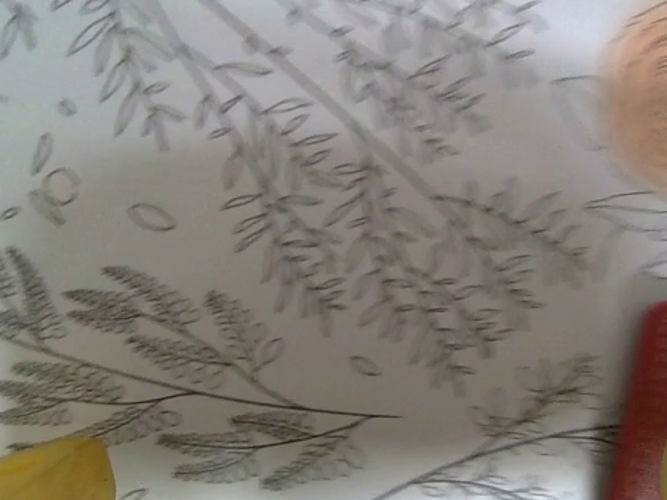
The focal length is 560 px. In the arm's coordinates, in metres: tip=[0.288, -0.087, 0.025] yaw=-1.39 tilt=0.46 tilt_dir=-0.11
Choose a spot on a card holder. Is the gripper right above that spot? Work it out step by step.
Card holder: at (648, 441)
Going straight down, the gripper lands at: (379, 433)
Gap right in the image: about 0.054 m
Gap up in the image: about -0.004 m
Image right, in the arm's axes = (cos(yaw), sin(yaw)) = (cos(-1.39), sin(-1.39)) = (0.180, -0.984)
Image up, in the arm's axes = (-sin(yaw), cos(yaw)) = (0.984, 0.180)
Move = gap right * image right + gap up * image up = 0.054 * (0.180, -0.984) + (-0.004) * (0.984, 0.180) = (0.006, -0.054) m
Target = tip + move = (0.288, -0.087) + (0.006, -0.054) = (0.294, -0.141) m
Length of the move = sqrt(0.006^2 + (-0.054)^2) = 0.054 m
Lined up (within 0.02 m)? 0.054 >= 0.02, so no
